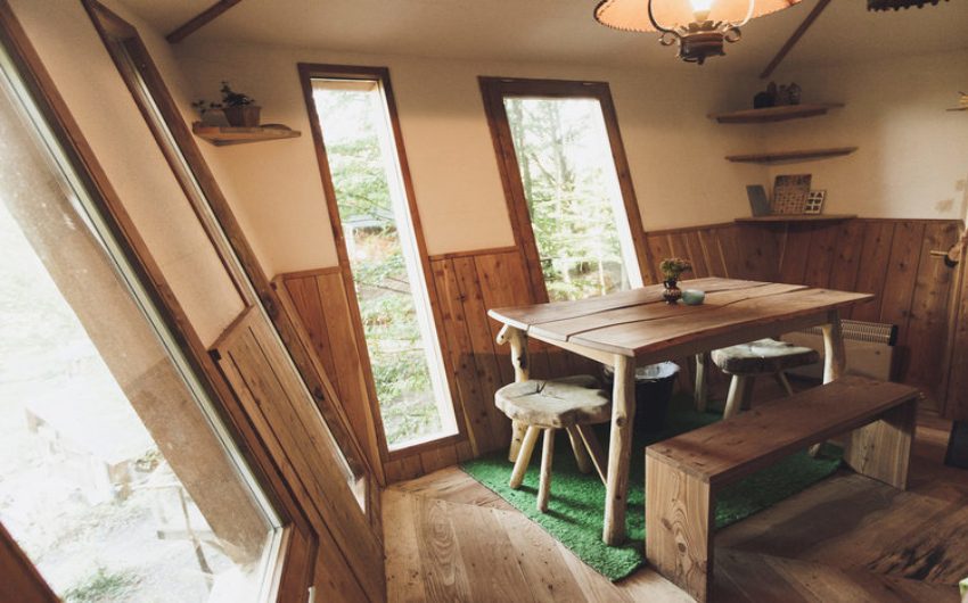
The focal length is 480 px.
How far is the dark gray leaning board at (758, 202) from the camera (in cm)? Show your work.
Opposite edges: (754, 184), (762, 216)
Real size ≈ 27.3 cm
Apparent size = sqrt((762 - 754)^2 + (216 - 184)^2) = 33 px
Depth = focal length * real size / apparent size = 480 * 27.3 / 33 = 397.1 cm
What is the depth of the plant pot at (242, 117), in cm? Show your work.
Opposite edges: (224, 116), (260, 113)
Real size ≈ 16.2 cm
Apparent size = sqrt((260 - 224)^2 + (116 - 113)^2) = 36 px
Depth = focal length * real size / apparent size = 480 * 16.2 / 36 = 216.0 cm
